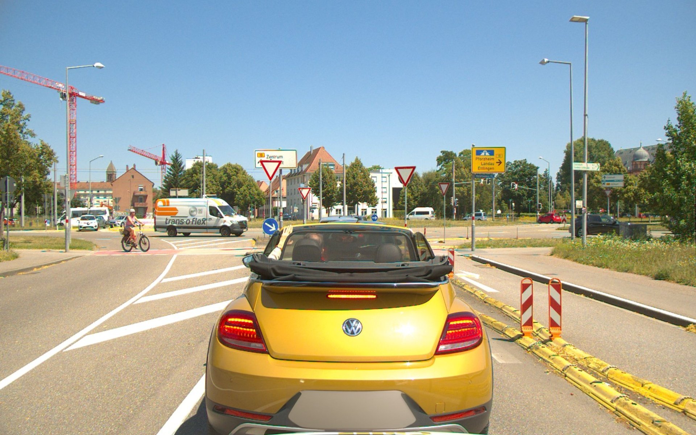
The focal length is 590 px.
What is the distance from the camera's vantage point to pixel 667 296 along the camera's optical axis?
10451 millimetres

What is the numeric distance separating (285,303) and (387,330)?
2.03ft

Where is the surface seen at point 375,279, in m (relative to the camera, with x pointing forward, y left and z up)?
(3.59, -0.13, -0.38)

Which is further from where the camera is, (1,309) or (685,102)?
(685,102)

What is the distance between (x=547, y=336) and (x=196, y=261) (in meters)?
14.8

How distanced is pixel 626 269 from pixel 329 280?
1336cm

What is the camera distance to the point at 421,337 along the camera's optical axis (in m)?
3.31

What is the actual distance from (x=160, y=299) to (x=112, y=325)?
8.15 ft

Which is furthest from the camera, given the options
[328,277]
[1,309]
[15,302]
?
[15,302]

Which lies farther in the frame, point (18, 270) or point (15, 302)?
point (18, 270)

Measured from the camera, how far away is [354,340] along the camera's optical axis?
320 centimetres

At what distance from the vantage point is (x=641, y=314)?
9435 millimetres

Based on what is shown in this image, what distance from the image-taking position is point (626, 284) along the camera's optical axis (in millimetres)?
12243

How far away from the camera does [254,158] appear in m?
24.9

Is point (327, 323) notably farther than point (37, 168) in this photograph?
No

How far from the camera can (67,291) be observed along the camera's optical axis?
12.6 metres

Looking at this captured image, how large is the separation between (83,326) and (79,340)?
41.5 inches

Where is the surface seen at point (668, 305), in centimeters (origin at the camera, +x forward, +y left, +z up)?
(963, -517, -143)

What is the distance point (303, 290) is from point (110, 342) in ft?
16.2

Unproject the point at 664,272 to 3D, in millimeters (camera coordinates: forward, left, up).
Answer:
(13146, -6981, -1242)

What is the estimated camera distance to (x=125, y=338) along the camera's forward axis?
7.42 metres

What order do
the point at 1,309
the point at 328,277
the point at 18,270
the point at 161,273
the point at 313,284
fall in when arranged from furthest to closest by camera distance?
the point at 18,270 → the point at 161,273 → the point at 1,309 → the point at 328,277 → the point at 313,284

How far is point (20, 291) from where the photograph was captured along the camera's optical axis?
43.0ft
